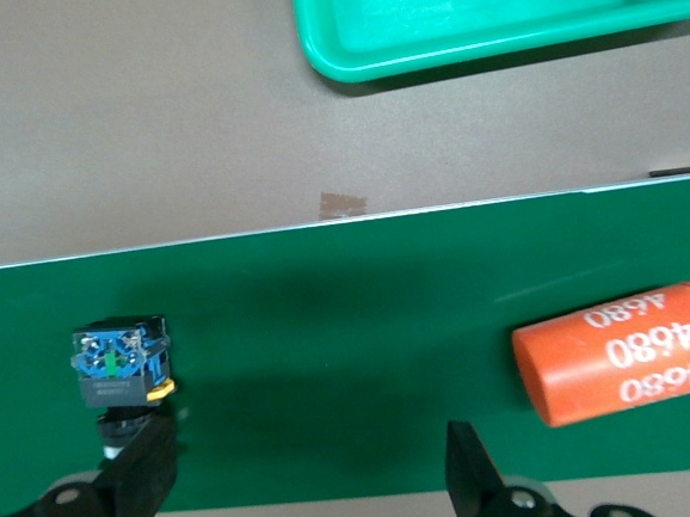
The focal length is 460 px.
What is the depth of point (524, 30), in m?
0.254
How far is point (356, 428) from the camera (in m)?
0.242
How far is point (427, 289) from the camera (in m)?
0.229
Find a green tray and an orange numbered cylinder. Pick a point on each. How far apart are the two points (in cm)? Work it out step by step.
Green tray: at (364, 26), depth: about 27.7 cm
Orange numbered cylinder: at (648, 346), depth: about 19.6 cm
Gap in the image plane: about 21.4 cm
Depth gap = 27.7 - 19.6 = 8.1 cm
Straight-line distance = sqrt(gap in the image plane^2 + depth gap^2) = sqrt(21.4^2 + 8.1^2) = 22.9 cm
